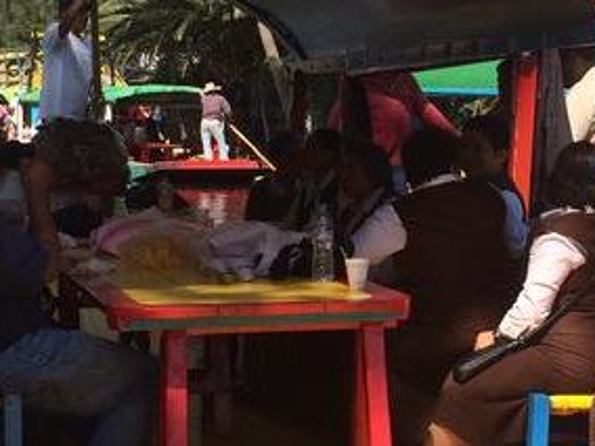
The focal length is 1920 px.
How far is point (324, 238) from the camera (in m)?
6.363
